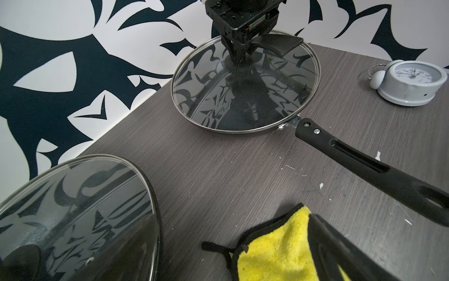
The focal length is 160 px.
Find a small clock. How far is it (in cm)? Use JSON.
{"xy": [407, 83], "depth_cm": 29.5}
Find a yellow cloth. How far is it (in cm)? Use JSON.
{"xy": [276, 259], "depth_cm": 21.0}
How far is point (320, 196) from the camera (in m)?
0.264
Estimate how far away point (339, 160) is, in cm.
19.1
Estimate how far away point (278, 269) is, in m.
0.198
